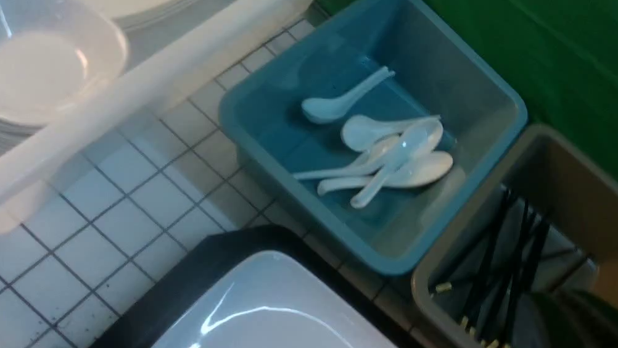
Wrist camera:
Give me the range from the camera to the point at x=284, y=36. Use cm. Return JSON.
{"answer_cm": 67.7}
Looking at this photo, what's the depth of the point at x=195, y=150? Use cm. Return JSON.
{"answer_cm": 57.0}
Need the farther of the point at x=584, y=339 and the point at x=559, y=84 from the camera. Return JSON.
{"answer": "point at x=559, y=84"}
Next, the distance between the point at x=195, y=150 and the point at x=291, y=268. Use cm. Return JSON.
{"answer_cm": 15.5}
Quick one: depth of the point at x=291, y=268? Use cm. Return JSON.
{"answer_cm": 52.3}
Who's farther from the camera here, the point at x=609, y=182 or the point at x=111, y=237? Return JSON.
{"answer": "point at x=609, y=182"}
